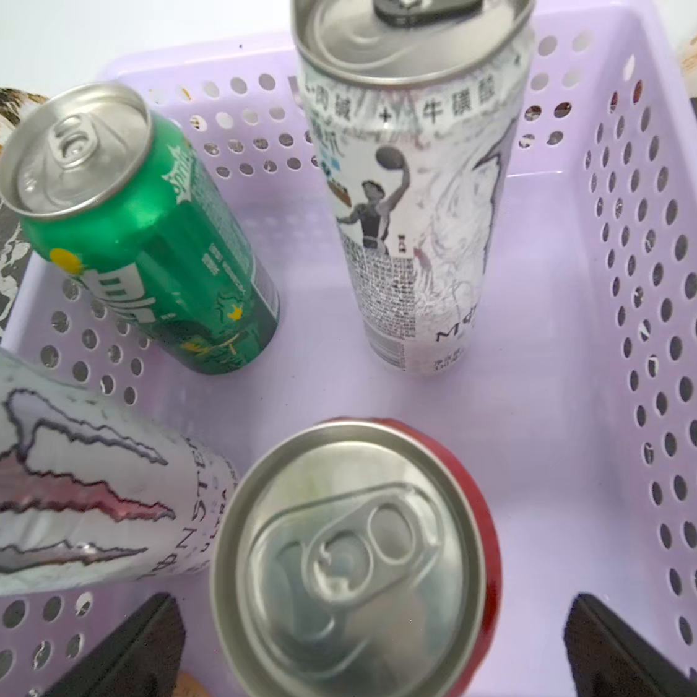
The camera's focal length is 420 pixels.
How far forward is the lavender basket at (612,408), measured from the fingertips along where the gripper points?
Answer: 10.7 centimetres
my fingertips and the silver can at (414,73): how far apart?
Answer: 11.2 centimetres
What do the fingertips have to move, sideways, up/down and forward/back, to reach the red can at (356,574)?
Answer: 0.4 centimetres to the left / 1.8 centimetres up / 0.5 centimetres back
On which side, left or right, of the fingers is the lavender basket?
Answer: right
